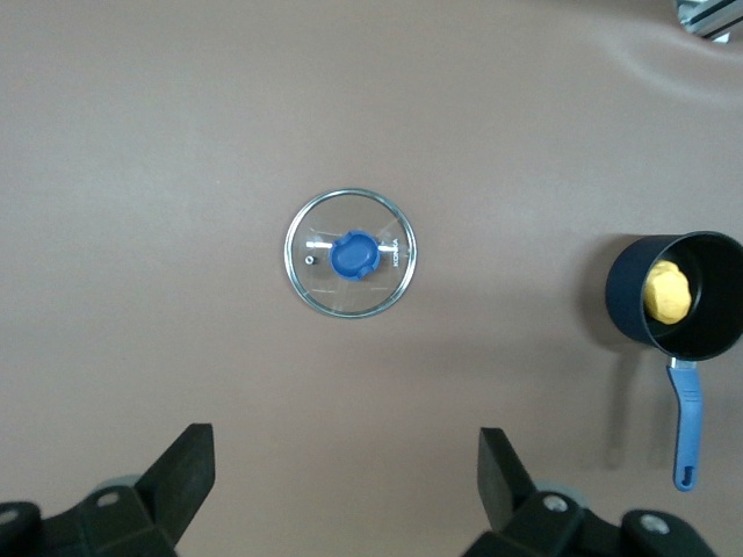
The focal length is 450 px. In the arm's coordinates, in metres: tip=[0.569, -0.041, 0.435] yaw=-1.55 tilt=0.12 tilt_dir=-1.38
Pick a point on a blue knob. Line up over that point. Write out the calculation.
Blue knob: at (354, 252)
Where the gripper would land: (327, 308)
Gap right in the image: about 0.034 m
Gap up in the image: about 0.074 m
Image right, in the arm's axes = (cos(yaw), sin(yaw)) = (cos(-1.55), sin(-1.55)) = (0.021, -1.000)
Image up, in the arm's axes = (-sin(yaw), cos(yaw)) = (1.000, 0.021)
Move = gap right * image right + gap up * image up = 0.034 * (0.021, -1.000) + 0.074 * (1.000, 0.021) = (0.075, -0.032) m
Target = tip + move = (0.569, -0.041) + (0.075, -0.032) = (0.644, -0.073) m
Length of the move = sqrt(0.075^2 + (-0.032)^2) = 0.082 m
Lined up before moving (within 0.02 m)? 0.082 >= 0.02, so no
